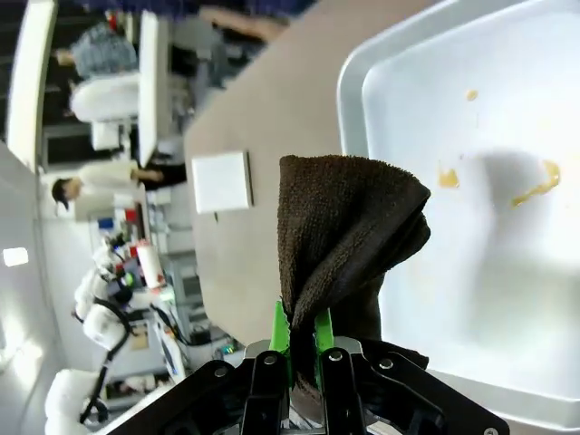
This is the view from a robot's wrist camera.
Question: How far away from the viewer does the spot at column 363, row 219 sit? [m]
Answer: approximately 0.124 m

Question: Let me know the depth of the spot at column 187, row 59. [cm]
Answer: approximately 308.1 cm

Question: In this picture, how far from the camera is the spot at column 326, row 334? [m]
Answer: approximately 0.112 m

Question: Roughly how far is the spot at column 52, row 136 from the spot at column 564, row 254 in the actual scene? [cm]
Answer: approximately 631.7 cm

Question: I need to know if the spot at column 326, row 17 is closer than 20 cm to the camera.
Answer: no

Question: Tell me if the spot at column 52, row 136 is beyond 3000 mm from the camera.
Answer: yes

